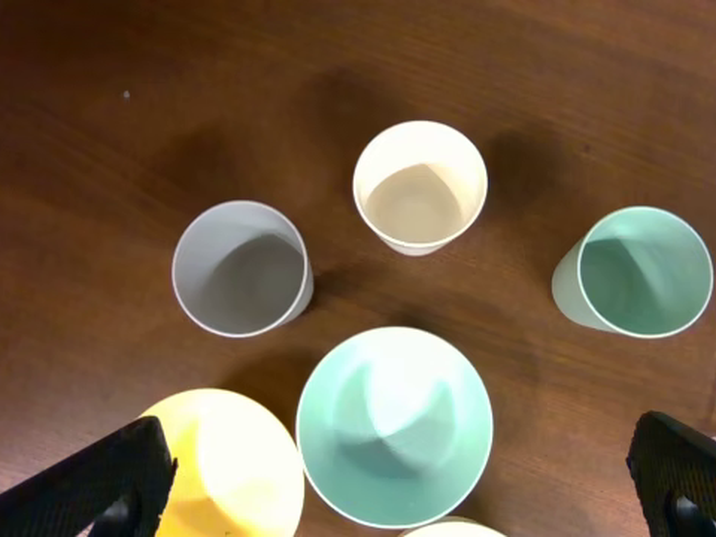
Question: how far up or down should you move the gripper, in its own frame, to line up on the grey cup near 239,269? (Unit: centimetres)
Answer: 8.3 centimetres down

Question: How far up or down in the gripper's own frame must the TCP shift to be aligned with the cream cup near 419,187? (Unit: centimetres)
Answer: 3.2 centimetres down

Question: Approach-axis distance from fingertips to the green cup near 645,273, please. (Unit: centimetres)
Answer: about 22.8 centimetres

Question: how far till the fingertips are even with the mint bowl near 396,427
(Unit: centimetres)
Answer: about 18.5 centimetres

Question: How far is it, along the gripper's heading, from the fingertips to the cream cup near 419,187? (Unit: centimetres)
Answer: about 28.4 centimetres

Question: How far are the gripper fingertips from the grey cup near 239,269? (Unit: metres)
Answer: about 0.286 metres

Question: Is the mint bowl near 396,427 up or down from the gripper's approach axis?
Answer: down

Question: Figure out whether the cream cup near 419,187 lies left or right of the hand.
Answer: right

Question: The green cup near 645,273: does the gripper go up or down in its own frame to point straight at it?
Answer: down

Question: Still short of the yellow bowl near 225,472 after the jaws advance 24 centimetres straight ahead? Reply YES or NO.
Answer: NO

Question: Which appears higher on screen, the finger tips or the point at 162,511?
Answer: the finger tips

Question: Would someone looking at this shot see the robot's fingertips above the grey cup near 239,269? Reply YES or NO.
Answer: NO

